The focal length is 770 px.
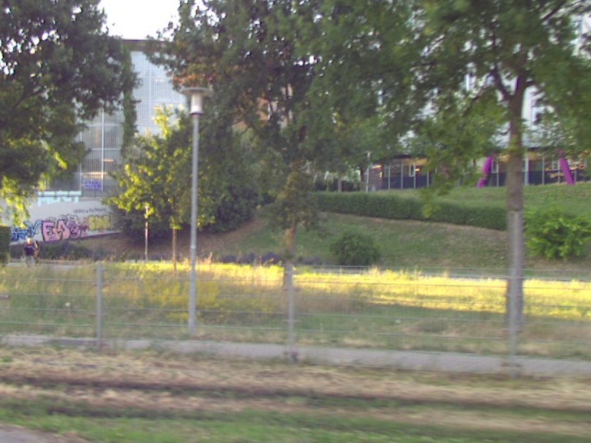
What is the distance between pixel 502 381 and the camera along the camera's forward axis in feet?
30.3

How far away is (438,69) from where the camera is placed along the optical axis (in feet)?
49.3

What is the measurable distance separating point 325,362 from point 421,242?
4434 cm

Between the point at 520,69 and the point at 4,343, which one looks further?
the point at 520,69

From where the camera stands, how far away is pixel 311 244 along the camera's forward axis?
56.4m

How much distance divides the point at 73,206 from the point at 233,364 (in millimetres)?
57991

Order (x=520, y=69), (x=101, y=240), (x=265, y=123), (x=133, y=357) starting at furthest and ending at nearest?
(x=101, y=240), (x=265, y=123), (x=520, y=69), (x=133, y=357)

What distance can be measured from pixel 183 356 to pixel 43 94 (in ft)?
47.4

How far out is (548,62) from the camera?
45.6 feet

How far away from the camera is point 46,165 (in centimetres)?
2117

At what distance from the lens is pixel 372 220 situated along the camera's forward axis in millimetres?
57891

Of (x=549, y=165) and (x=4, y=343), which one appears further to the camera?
(x=549, y=165)

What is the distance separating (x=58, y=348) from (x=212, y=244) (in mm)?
49634

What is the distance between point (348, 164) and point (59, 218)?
49880 millimetres

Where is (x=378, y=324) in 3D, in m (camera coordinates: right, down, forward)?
(1.67, 2.10, 16.70)

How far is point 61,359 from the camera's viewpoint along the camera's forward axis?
30.7ft

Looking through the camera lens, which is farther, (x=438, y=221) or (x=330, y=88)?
(x=438, y=221)

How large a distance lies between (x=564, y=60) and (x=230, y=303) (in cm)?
789

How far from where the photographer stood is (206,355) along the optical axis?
9.98 meters

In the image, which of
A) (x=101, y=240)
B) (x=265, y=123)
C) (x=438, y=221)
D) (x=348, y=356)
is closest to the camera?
(x=348, y=356)

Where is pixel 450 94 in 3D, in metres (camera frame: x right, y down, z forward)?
(2.97, -2.44, 16.18)

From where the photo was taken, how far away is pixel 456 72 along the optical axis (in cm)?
1522

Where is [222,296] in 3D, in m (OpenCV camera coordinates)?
(-1.67, 1.65, 17.35)
